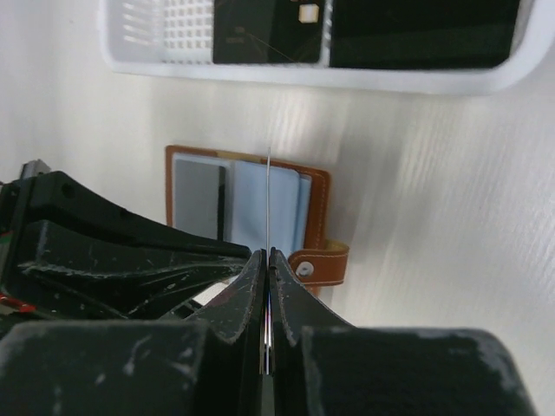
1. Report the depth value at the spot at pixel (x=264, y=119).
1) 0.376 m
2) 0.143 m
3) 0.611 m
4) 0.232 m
4
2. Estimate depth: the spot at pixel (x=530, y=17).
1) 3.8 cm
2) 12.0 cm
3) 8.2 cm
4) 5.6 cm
2
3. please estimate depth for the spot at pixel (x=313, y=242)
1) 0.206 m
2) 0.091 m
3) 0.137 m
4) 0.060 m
1
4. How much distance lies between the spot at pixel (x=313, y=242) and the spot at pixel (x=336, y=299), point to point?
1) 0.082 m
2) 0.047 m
2
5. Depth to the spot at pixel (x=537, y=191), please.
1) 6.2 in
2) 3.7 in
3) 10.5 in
1
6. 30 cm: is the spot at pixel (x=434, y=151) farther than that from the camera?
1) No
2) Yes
1
